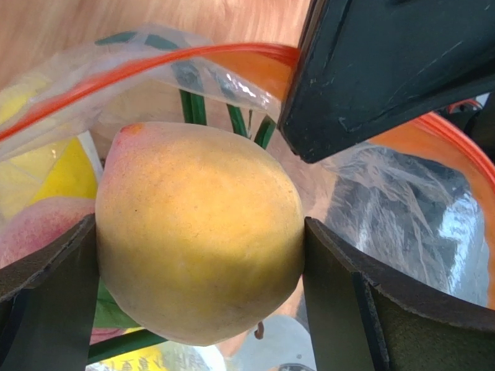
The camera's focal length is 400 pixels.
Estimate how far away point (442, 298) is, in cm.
7.8
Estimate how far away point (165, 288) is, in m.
0.121
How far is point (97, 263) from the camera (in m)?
0.132
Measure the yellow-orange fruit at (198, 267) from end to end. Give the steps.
Real size ≈ 7.2 cm
Endpoints: (196, 345), (202, 125)
Apparent size = √((202 − 196)² + (345 − 125)²) = 220 px
